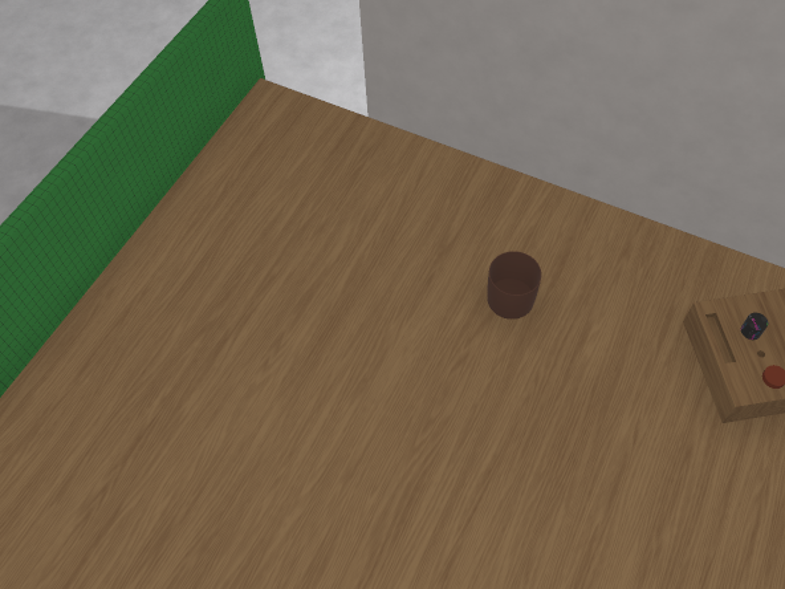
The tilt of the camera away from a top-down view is 31 deg.
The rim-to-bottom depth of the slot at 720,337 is 0.4 inches.
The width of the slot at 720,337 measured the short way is 0.5 inches.
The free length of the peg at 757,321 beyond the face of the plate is 0.9 inches.
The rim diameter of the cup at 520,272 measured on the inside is 2.5 inches.
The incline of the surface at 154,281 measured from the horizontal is 0 deg.
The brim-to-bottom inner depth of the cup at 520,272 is 2.3 inches.
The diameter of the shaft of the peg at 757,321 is 1.0 inches.
